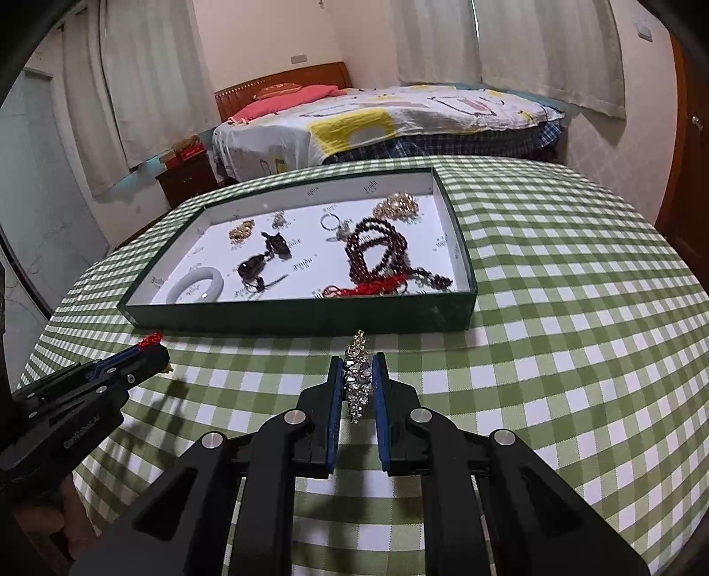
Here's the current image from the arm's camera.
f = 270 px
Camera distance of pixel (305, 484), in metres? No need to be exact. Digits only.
0.11

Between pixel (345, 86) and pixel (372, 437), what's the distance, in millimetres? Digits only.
3103

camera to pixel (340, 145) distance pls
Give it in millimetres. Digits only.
545

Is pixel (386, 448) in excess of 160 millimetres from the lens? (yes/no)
No

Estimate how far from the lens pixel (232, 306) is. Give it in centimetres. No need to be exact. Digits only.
17

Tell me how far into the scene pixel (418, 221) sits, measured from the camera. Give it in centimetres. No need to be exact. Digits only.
26

